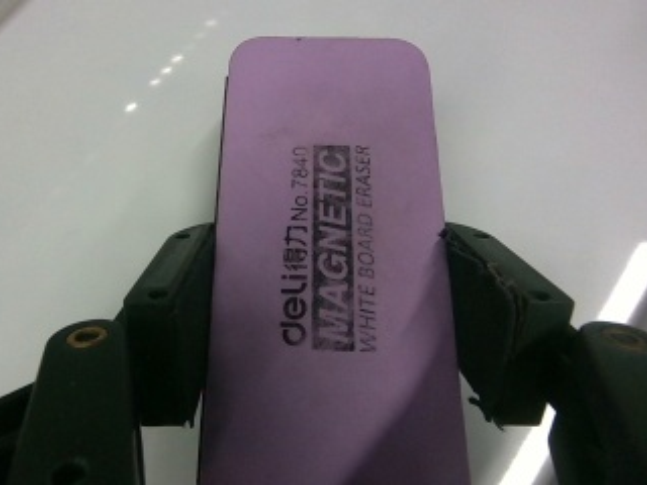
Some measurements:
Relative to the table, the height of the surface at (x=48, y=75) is 0.0 in.
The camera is 4.9 in above the table.
